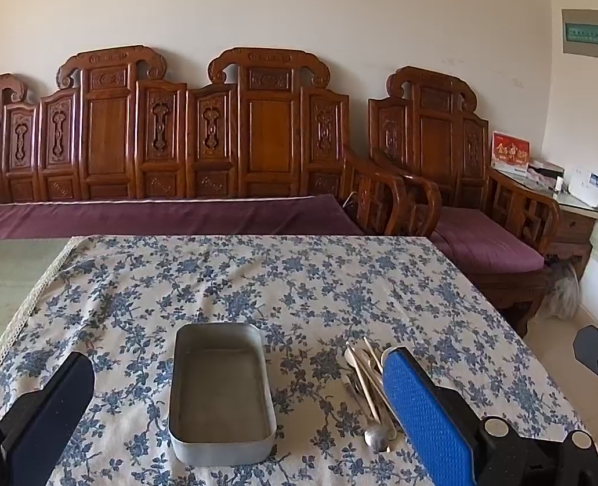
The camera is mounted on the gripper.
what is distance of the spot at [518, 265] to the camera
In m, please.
roughly 1.18 meters
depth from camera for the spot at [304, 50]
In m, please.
roughly 1.43 meters
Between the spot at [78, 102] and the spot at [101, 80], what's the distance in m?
roughly 0.15 meters
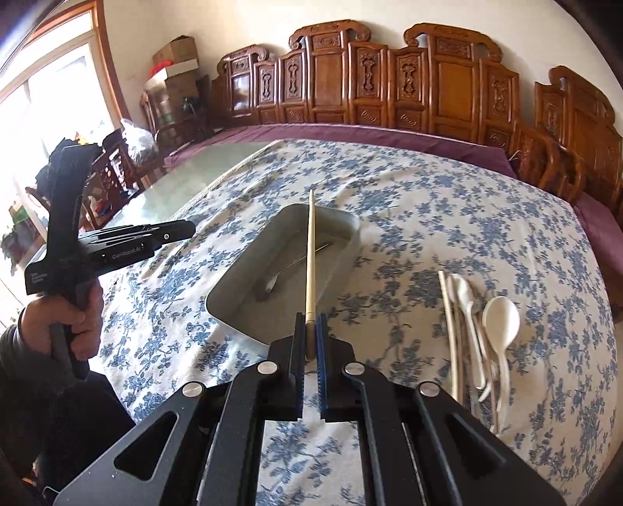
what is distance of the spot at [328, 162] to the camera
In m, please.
roughly 0.57 meters
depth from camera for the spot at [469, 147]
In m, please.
roughly 0.83 meters
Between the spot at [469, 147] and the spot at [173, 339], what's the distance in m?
roughly 1.25 meters
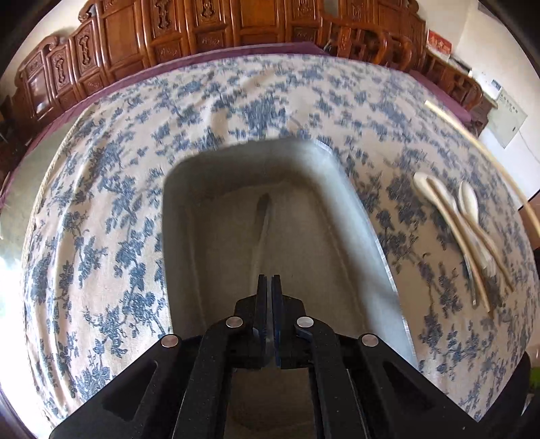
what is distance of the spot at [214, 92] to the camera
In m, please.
roughly 0.28 meters
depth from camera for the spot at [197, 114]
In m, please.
roughly 0.25 meters
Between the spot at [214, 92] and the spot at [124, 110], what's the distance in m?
roughly 0.19 meters
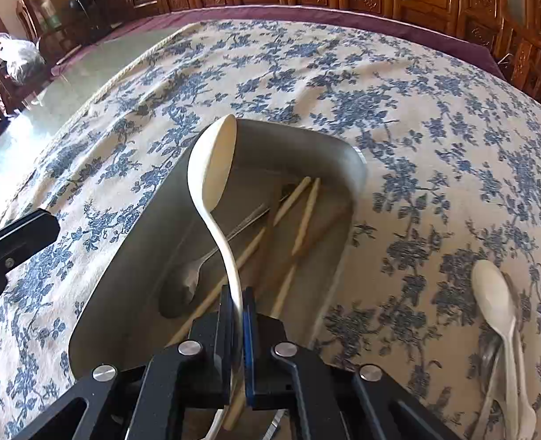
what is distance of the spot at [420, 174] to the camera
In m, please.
roughly 0.22 meters
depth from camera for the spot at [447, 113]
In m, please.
roughly 0.27 meters
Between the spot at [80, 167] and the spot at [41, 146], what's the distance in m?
roughly 0.18 meters
